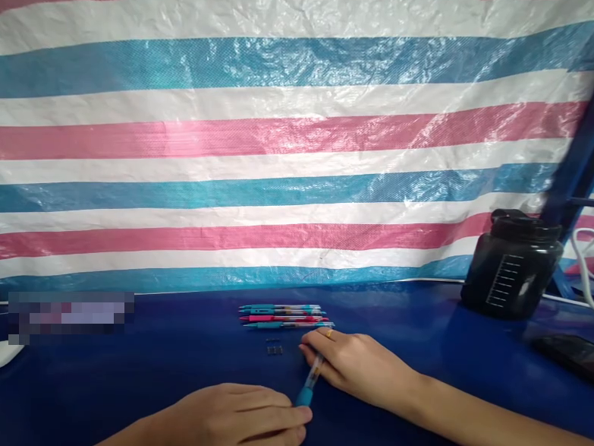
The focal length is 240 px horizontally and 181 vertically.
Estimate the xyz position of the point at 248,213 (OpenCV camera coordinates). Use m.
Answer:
(-0.102, -0.026, 0.493)

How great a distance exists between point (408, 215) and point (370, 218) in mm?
71

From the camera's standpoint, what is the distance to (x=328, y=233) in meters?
0.536

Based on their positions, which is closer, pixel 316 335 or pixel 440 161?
pixel 316 335

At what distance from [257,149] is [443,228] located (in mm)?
425

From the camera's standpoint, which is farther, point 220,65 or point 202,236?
point 202,236

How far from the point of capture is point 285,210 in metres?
0.508

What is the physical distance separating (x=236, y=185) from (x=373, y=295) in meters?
0.451

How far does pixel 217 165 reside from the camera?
41.7 cm

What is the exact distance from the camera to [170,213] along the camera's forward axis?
472mm

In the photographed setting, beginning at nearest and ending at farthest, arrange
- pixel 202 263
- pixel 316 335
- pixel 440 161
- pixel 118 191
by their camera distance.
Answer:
pixel 316 335, pixel 118 191, pixel 440 161, pixel 202 263

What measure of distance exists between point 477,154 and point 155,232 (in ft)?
2.123

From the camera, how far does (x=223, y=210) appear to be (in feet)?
1.578

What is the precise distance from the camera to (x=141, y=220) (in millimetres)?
470

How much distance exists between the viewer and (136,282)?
52.6cm

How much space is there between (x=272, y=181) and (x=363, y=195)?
0.191 meters

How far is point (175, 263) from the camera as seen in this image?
0.528 meters

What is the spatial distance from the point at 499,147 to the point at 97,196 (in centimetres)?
76.1

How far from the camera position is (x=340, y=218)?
52.9 centimetres

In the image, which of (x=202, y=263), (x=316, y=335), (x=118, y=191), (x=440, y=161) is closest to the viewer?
(x=316, y=335)

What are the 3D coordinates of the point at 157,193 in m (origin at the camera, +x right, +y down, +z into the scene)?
(-0.274, -0.078, 0.441)

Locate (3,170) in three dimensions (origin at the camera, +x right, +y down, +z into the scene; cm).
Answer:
(-54.5, -12.9, 37.3)
